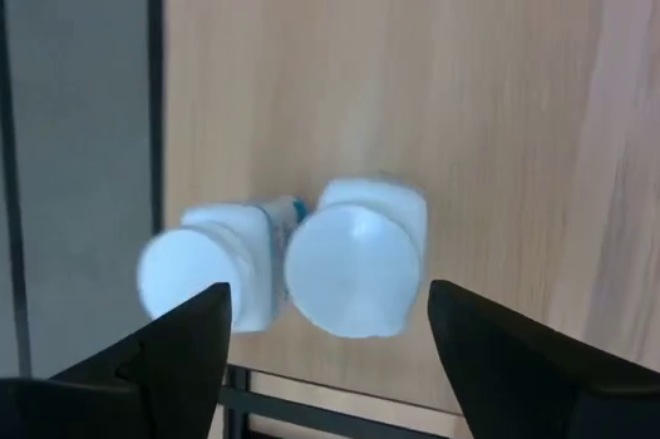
width (the round white cap @ (354, 264)): 3.9 centimetres
the white bottle @ (226, 245) distance from lens: 12.7 centimetres
direct distance the white bottle @ (226, 245)–the round white cap @ (354, 264): 4.0 centimetres
